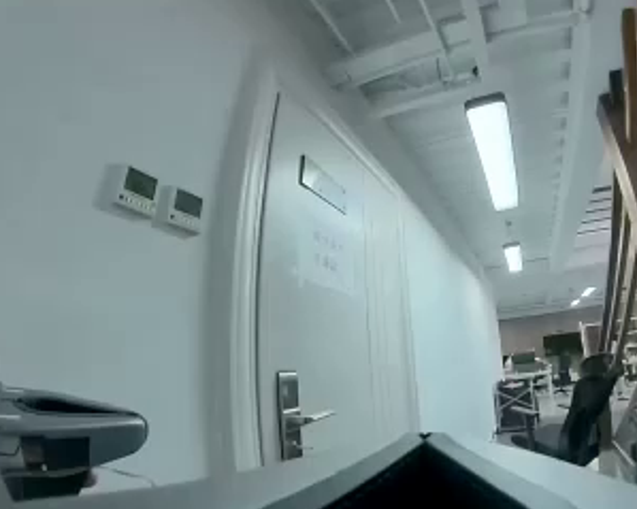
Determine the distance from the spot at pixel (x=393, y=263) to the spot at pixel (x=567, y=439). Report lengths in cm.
158.1 centimetres
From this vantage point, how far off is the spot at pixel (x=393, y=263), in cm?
152.7 centimetres
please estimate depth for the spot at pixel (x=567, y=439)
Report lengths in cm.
136.5 centimetres
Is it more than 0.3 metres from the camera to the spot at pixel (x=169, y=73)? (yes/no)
Yes
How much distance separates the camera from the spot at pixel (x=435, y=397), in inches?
65.3 inches
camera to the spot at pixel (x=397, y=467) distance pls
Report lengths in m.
0.081 metres
